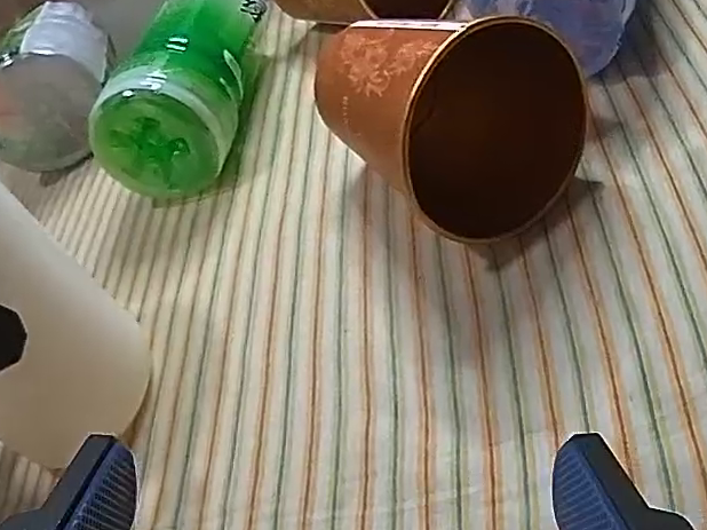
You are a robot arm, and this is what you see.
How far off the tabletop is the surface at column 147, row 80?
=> 2.4 inches
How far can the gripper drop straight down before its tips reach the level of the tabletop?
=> 2.6 inches
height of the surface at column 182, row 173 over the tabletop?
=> 0.6 inches
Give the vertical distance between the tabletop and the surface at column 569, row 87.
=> 1.2 inches
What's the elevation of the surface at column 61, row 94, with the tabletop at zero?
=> 1.8 inches
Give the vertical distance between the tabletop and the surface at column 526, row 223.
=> 0.0 inches
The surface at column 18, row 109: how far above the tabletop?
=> 2.1 inches
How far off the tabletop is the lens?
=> 6.9 inches
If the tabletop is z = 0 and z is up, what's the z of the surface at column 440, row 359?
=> 0.0 inches
